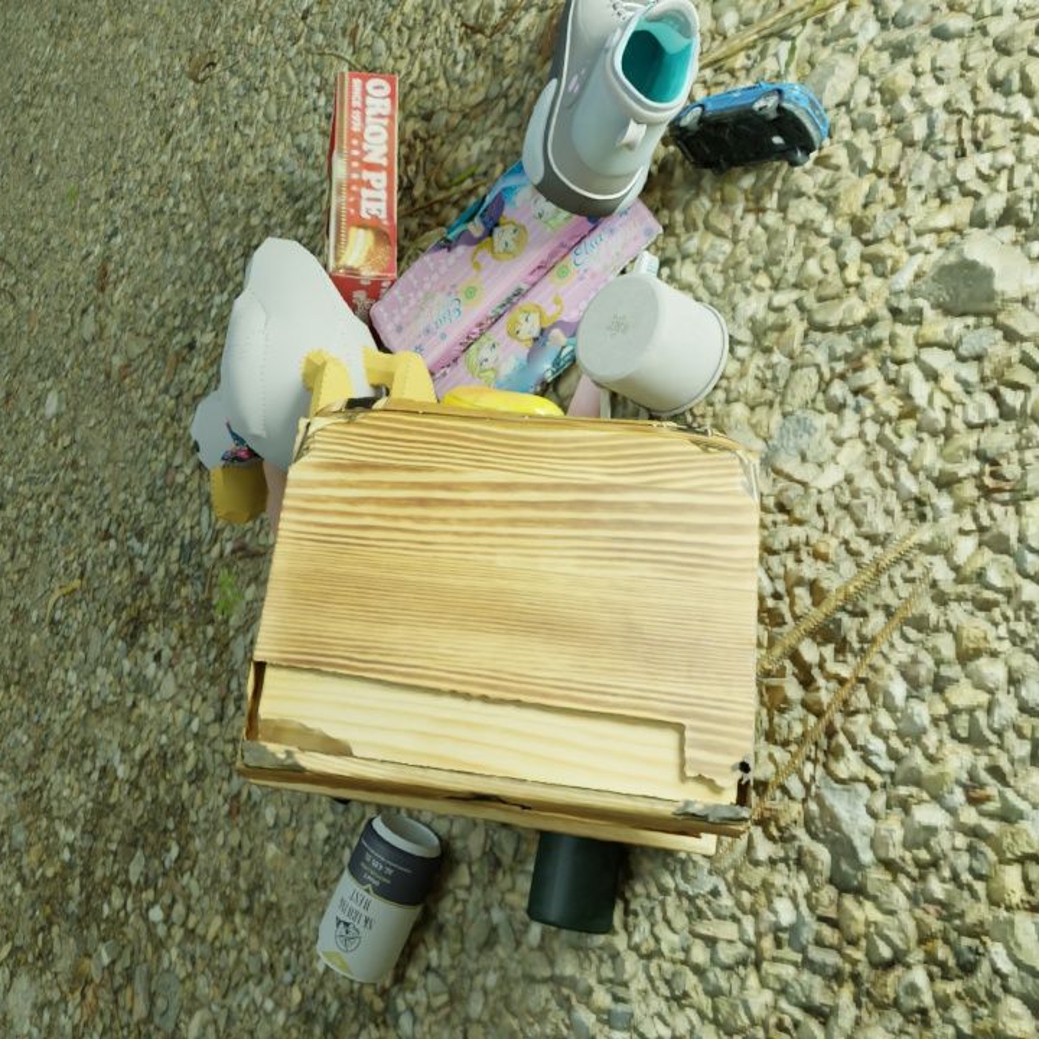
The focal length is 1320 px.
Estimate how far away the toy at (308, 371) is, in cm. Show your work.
Endpoints: (214, 512), (418, 356)
Real span: about 21.5 cm
Span in pixels = sqrt((418 - 214)^2 + (512 - 356)^2) = 257 px
Depth = focal length * real span / span in pixels = 1320 * 21.5 / 257 = 110.4 cm
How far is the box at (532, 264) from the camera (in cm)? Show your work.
Endpoints: (637, 201), (473, 384)
Real span: about 19.3 cm
Span in pixels = sqrt((637 - 473)^2 + (384 - 201)^2) = 246 px
Depth = focal length * real span / span in pixels = 1320 * 19.3 / 246 = 103.6 cm
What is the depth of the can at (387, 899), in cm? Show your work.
Endpoints: (416, 820), (344, 977)
Real span: about 13.0 cm
Span in pixels = sqrt((416 - 344)^2 + (977 - 820)^2) = 173 px
Depth = focal length * real span / span in pixels = 1320 * 13.0 / 173 = 99.2 cm
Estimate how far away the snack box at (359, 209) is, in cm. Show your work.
Endpoints: (362, 72), (362, 318)
Real span: about 22.3 cm
Span in pixels = 318 - 72 = 246 px
Depth = focal length * real span / span in pixels = 1320 * 22.3 / 246 = 119.7 cm
